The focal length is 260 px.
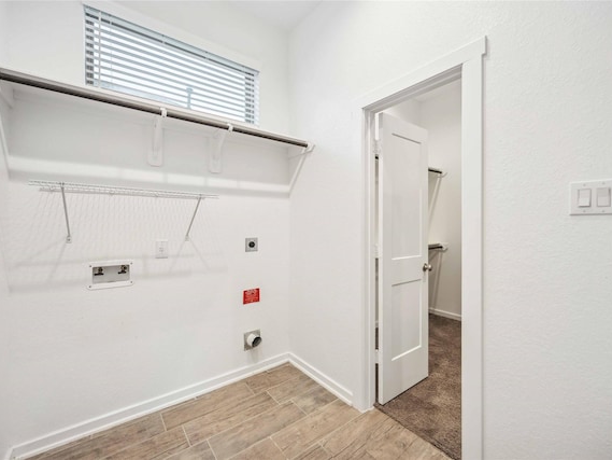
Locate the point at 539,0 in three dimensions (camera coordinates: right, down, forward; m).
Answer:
(0.91, -0.89, 1.06)

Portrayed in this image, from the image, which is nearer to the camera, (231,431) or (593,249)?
(593,249)

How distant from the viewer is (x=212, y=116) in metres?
1.90

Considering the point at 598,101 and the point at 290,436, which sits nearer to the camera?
the point at 598,101

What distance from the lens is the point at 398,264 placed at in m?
1.93

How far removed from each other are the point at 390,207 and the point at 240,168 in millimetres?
1198

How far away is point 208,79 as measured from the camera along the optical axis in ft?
6.71

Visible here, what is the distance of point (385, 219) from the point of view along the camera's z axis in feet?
5.96

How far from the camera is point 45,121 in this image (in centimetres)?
139

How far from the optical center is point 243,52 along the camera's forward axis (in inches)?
85.6

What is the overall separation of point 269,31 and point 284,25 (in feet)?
0.48

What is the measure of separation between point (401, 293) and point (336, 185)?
0.93 meters

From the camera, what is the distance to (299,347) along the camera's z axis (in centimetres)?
231

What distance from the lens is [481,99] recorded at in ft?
3.95

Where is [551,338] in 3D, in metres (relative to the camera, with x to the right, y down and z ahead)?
(0.96, 0.42, 1.06)

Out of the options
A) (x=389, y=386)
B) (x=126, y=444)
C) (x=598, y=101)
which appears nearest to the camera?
(x=598, y=101)

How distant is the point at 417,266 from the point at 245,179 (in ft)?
5.04

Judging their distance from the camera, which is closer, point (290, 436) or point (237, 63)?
point (290, 436)

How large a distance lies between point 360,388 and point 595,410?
111 centimetres

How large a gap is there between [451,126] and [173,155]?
136 inches

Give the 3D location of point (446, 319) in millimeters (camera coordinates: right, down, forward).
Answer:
(1863, 1185, 3558)

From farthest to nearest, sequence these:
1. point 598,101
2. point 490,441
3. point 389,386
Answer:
point 389,386, point 490,441, point 598,101

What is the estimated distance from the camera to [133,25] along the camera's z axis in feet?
5.69
